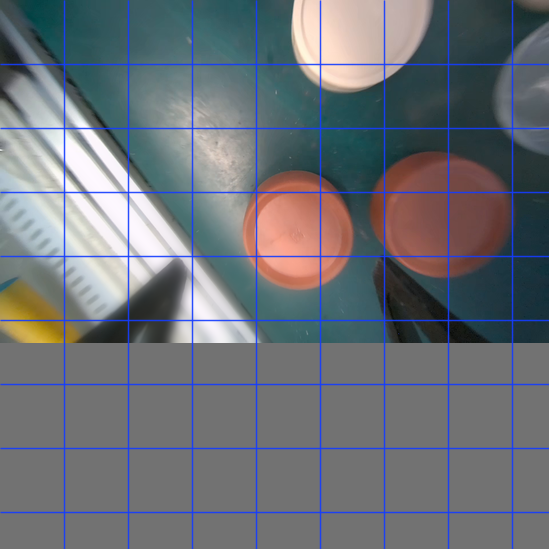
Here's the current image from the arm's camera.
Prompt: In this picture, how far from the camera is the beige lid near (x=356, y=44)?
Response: ~11.7 centimeters

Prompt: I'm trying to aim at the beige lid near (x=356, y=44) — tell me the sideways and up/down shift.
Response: right: 4.9 centimeters, up: 9.5 centimeters

